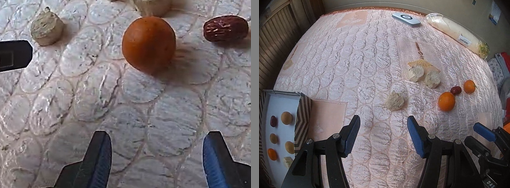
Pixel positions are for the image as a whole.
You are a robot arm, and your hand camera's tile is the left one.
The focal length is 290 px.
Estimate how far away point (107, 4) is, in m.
0.23
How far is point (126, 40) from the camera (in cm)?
17.2
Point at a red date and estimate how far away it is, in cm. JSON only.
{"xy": [225, 28], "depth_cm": 17.5}
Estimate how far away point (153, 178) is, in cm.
15.3
